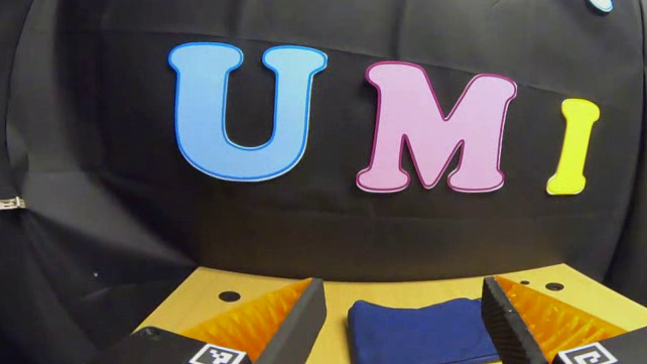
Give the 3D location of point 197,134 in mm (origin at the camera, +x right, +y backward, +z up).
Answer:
(-281, -664, 105)

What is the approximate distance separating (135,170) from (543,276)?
1154 mm

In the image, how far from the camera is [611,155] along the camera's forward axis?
0.681 metres

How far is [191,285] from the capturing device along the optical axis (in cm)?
76.8

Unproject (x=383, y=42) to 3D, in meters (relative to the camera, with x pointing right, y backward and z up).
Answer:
(0.118, -0.623, 0.338)

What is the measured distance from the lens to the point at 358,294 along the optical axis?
786mm

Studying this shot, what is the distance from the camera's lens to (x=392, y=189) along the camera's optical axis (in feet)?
2.296

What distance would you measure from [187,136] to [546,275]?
1052mm

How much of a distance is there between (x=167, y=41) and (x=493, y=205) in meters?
0.901

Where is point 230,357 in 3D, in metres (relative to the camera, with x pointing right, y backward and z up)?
(-0.032, -0.082, -0.060)

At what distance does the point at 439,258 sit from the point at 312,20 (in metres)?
0.727

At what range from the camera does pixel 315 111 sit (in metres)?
0.661

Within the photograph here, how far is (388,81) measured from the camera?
640 mm

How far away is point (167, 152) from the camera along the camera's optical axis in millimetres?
685

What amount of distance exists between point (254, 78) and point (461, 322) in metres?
0.730

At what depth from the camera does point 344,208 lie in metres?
0.727

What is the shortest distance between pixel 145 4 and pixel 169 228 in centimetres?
62.5

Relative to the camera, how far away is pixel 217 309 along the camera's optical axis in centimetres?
68.6
